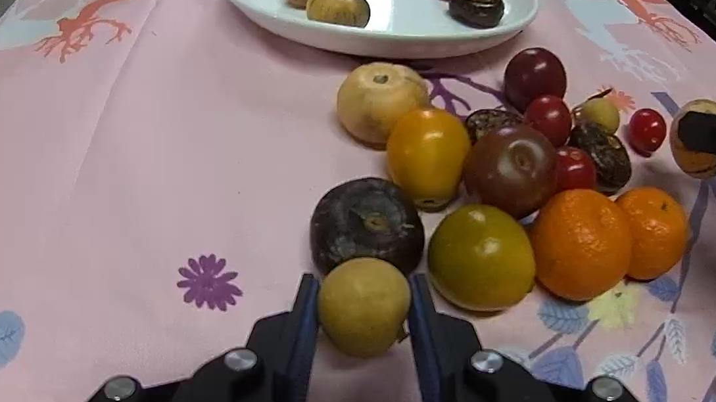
1. In this photo, with respect to the yellow-brown round fruit seen at column 363, row 299, does the red cherry tomato seen at column 648, row 130 appear left or right?
right
2. The yellow-brown round fruit seen at column 363, row 299 narrower than 2 inches?
Yes
3. camera-relative depth of the yellow-brown round fruit seen at column 363, row 299 versus the red cherry tomato seen at column 648, row 130: closer or farther?
closer
